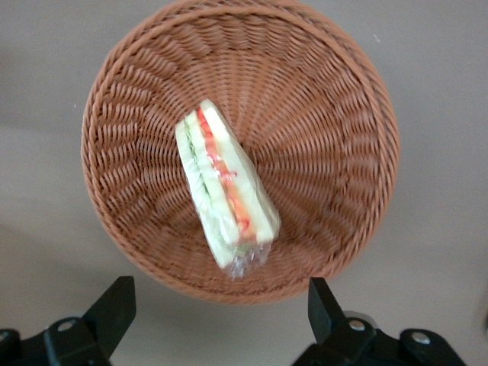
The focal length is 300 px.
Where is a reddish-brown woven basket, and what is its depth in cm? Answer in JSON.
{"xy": [300, 95], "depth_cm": 29.3}
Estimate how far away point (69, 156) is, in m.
0.329
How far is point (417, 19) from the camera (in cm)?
27.9
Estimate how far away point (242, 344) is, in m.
0.393
